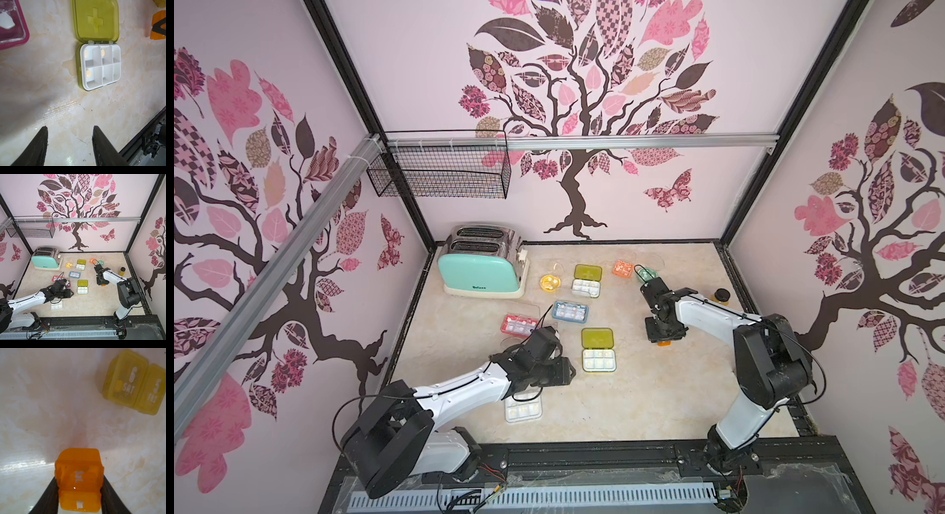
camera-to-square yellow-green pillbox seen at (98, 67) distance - 15.6cm
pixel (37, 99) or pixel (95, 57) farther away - pixel (95, 57)
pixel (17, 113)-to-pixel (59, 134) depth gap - 3.9cm
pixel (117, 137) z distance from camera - 24.2cm
